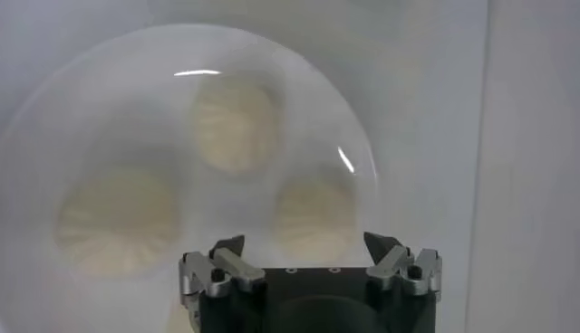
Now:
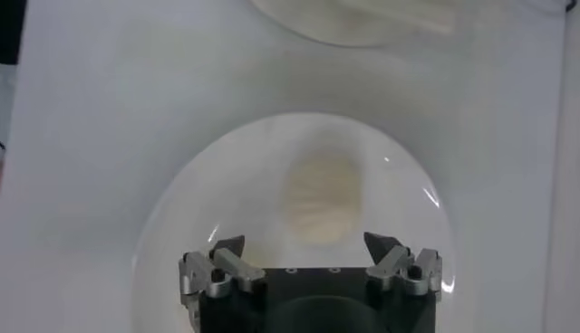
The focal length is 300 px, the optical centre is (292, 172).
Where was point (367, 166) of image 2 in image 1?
[289, 95]
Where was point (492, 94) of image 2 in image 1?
[422, 43]
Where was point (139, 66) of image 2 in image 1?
out of view
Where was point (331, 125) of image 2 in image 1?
[247, 43]
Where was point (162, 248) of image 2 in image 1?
[37, 163]
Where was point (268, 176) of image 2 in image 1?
[176, 95]
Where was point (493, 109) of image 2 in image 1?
[423, 59]
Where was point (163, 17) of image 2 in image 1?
out of view
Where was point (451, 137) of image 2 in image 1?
[381, 80]
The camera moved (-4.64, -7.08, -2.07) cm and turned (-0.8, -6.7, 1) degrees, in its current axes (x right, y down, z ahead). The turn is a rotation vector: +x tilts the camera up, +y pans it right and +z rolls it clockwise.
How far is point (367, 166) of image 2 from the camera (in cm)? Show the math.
In image 1: (289, 95)
Lens distortion: small
With the camera's turn undone = (289, 95) rotated by (0.8, 6.7, -1) degrees = (323, 90)
Disparity in y = 90 − 166 = -76 px
Pixels from centre = 90 − 172 = -82 px
Depth = (focal length × move down − pixels from centre × move ahead) ÷ disparity = (300 × (-7.08) − (-82) × (-2.07)) ÷ (-76) = (-2124 − 169.74) ÷ (-76) = -2293.74 ÷ (-76) = 30.2 cm
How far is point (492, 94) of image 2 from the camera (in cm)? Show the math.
In image 1: (422, 43)
Lens distortion: small
With the camera's turn undone = (422, 43) rotated by (0.8, 6.7, -1) degrees = (465, 27)
Disparity in y = 27 − 94 = -67 px
Pixels from centre = 27 − 172 = -145 px
Depth = (focal length × move down − pixels from centre × move ahead) ÷ disparity = (300 × (-7.08) − (-145) × (-2.07)) ÷ (-67) = (-2124 − 300.15) ÷ (-67) = -2424.15 ÷ (-67) = 36.2 cm
